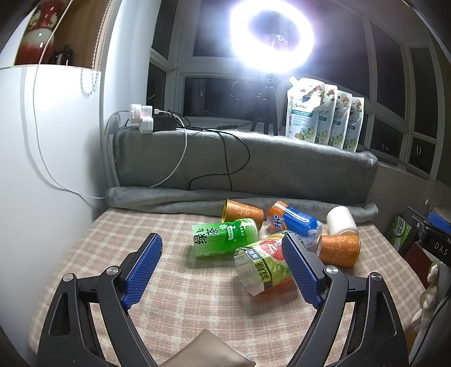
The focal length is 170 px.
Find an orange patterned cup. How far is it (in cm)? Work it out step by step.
Pixel: (234, 211)
Opposite edges: (223, 210), (263, 218)
Apparent span = √((263 − 223)² + (218 − 210)²) = 41 px
Actual span ≈ 8.8 cm
Depth = focal length × actual span ÷ apparent span = 170 × 8.8 ÷ 41 = 36.5 cm
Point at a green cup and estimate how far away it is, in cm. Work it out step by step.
Pixel: (215, 238)
Opposite edges: (193, 241), (258, 233)
Apparent span = √((258 − 193)² + (241 − 233)²) = 65 px
Actual span ≈ 11.4 cm
Depth = focal length × actual span ÷ apparent span = 170 × 11.4 ÷ 65 = 29.8 cm
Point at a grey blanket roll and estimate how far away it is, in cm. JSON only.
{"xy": [151, 200], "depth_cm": 41.0}
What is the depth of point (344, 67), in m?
0.86
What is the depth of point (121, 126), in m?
0.49
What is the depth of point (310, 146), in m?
0.41
